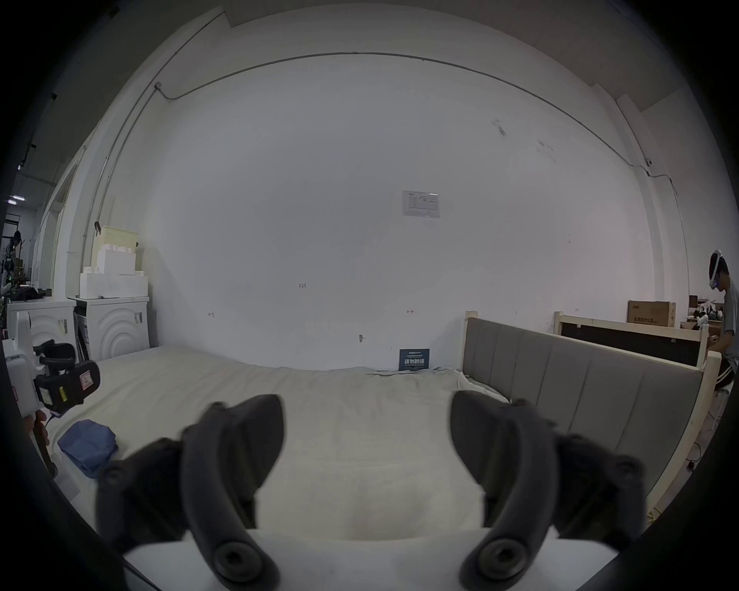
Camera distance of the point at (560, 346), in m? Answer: About 0.456 metres
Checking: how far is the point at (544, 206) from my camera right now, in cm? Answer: About 124.6 centimetres
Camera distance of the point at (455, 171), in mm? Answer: About 1218 millimetres
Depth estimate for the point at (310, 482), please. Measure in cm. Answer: About 36.3 centimetres
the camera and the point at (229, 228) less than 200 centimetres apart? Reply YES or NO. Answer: YES
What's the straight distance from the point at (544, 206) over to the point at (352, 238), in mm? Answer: About 1488 millimetres
